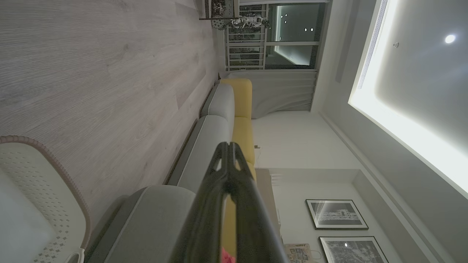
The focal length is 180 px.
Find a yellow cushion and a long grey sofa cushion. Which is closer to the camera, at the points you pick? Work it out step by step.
Yellow cushion: at (241, 84), depth ≈ 304.0 cm
Long grey sofa cushion: at (218, 106), depth ≈ 210.4 cm
Depths: 210.4 < 304.0
Closer to the camera: long grey sofa cushion
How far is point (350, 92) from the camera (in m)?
3.338
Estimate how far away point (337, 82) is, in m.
3.724
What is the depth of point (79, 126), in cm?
54.1
